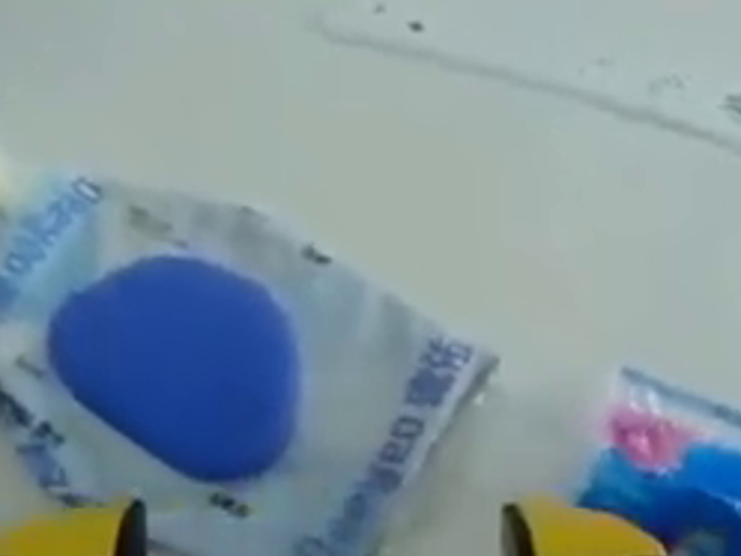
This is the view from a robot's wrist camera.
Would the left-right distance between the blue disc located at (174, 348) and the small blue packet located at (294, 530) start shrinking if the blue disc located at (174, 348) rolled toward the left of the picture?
No.
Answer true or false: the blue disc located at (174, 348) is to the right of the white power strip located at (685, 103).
False.
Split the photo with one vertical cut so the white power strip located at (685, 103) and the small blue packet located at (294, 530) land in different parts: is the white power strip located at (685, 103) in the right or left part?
Right.
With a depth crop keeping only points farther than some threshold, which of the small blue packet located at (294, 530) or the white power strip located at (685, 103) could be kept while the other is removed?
The white power strip.
